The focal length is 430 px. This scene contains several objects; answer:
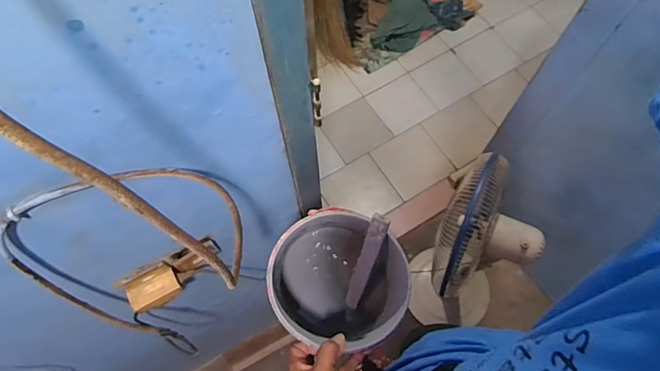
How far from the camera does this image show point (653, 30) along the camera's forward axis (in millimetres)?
1030

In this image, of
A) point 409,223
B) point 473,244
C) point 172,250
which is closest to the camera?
point 172,250

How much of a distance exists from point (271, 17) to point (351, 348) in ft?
1.297

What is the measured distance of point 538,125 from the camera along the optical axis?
1.529 metres

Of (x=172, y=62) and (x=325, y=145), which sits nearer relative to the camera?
(x=172, y=62)

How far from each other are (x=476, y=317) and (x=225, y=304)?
1.216 metres

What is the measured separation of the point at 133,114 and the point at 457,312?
178.8 centimetres

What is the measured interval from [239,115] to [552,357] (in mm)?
427

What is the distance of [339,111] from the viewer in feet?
8.103

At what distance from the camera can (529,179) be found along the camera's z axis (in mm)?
1660

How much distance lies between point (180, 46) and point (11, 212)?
26.8 cm

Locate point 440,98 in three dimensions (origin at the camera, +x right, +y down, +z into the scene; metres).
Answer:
(0.628, -0.492, 2.448)

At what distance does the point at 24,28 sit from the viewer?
0.322m

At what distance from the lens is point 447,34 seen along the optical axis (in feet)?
8.508

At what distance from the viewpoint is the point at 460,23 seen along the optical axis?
102.56 inches

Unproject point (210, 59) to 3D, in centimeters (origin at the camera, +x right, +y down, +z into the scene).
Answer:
(-12.4, -13.1, 44.6)

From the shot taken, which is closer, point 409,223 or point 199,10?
point 199,10

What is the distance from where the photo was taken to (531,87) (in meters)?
1.503

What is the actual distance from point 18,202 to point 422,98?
2223mm

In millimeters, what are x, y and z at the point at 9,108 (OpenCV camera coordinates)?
(-277, -67, 369)

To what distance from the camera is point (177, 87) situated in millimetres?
451

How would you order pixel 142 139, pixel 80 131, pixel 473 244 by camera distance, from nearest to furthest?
1. pixel 80 131
2. pixel 142 139
3. pixel 473 244

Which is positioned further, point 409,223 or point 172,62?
point 409,223
